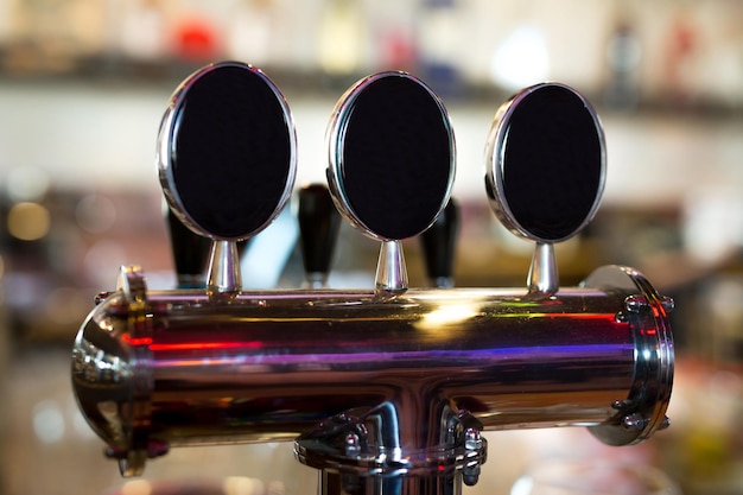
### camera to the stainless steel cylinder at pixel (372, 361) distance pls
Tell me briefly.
Estimated at 772 millimetres.

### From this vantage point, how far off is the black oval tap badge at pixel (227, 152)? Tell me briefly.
Somewhere near 772 millimetres.

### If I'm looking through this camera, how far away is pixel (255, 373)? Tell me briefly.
Roughly 749 millimetres.

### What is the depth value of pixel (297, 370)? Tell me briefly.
Maybe 756 millimetres.

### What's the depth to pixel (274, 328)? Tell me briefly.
That's 759 millimetres.

